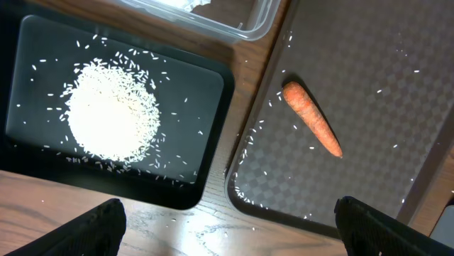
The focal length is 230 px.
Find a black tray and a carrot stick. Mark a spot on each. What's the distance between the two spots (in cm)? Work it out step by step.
Black tray: at (40, 32), depth ~ 27.0 cm
Carrot stick: at (300, 102), depth ~ 29.0 cm
Gap across the image ~ 32.4 cm
Depth gap = 29.0 - 27.0 = 2.0 cm
Straight-line distance = sqrt(gap across the image**2 + depth gap**2) = sqrt(32.4**2 + 2.0**2) = 32.5 cm
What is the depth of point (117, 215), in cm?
9.0
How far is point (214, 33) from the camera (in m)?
0.290
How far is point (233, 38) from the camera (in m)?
0.293
